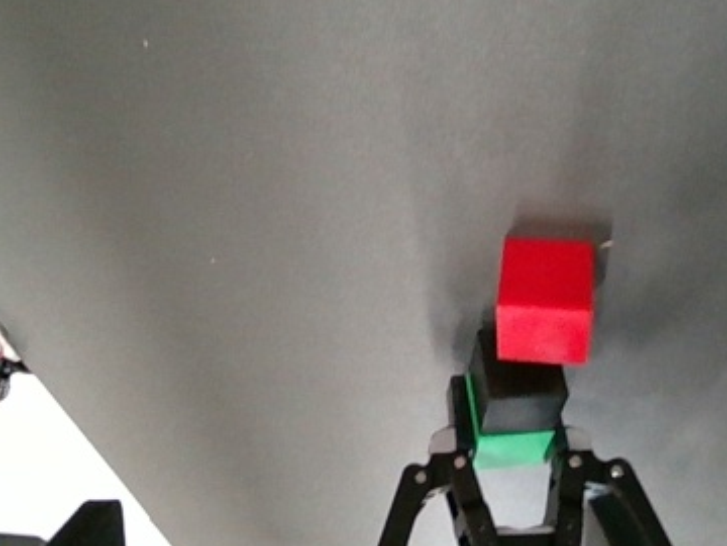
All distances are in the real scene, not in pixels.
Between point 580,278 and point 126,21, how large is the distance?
0.184 metres

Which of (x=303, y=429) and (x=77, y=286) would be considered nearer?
(x=77, y=286)

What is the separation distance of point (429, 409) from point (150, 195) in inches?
7.37

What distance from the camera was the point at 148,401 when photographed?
18.49 inches

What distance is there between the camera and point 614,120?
10.03 inches

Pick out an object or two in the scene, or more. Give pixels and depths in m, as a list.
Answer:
- black cube (509, 375): 0.315 m

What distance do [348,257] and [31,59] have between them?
143 mm

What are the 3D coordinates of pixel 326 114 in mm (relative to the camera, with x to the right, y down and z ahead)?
(-13, -56, 276)

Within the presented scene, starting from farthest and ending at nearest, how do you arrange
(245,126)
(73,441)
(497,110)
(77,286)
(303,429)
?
(73,441)
(303,429)
(77,286)
(245,126)
(497,110)

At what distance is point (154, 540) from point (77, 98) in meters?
0.489

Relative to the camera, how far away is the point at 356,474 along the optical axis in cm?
49.5

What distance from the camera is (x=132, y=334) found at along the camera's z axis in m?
0.415

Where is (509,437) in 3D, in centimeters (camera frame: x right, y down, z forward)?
(6.1, 6.9, 32.6)

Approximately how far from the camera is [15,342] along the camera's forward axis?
44.3 cm

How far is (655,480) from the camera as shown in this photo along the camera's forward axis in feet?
1.423

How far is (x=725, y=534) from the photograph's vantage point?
0.471 metres

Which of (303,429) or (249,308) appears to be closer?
(249,308)

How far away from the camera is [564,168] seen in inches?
10.82
